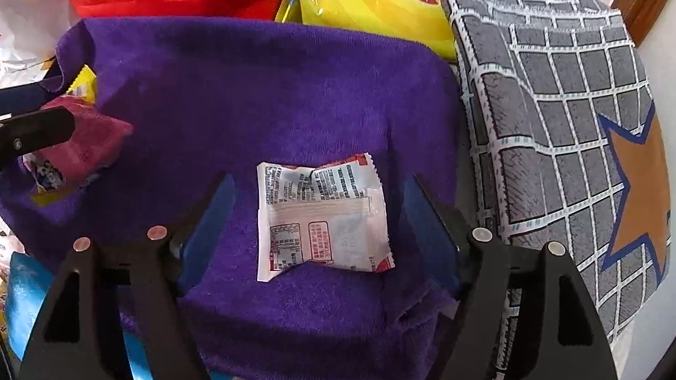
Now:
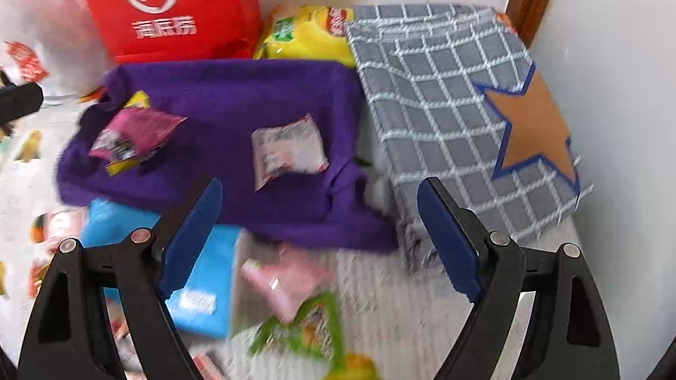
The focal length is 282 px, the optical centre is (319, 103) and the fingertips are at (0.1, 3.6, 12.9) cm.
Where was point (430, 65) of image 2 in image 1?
[553, 76]
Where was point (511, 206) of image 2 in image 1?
[606, 306]
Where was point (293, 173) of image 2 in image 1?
[331, 268]
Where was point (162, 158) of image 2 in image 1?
[104, 189]
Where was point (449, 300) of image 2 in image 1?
out of view
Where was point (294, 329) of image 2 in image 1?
out of view
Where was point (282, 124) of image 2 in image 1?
[315, 163]
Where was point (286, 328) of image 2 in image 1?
out of view
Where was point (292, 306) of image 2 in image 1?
out of view
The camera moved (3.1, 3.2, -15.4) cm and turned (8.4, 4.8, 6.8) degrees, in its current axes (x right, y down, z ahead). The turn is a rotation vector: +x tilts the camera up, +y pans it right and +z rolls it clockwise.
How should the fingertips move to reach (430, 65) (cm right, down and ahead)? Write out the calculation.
Same point in image 1: (553, 76)
Lens distortion: too large to triangulate
Depth ≈ 34.2 cm
Right of the camera ≈ 14.3 cm
Down from the camera ≈ -4.9 cm
From the fingertips = (right, down, depth) - fingertips = (14.3, -4.9, 34.2) - (0.1, 3.6, 12.9) = (14.2, -8.5, 21.3) cm
Would the fingertips close on that exact spot? no
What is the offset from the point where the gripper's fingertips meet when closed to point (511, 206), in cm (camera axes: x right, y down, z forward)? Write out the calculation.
Same point in image 1: (606, 306)
Lens distortion: too large to triangulate
Depth ≈ 22.5 cm
Right of the camera ≈ 19.6 cm
Down from the camera ≈ 10.6 cm
From the fingertips = (right, down, depth) - fingertips = (19.6, 10.6, 22.5) - (0.1, 3.6, 12.9) = (19.5, 7.0, 9.6) cm
Would the fingertips close on that exact spot? no
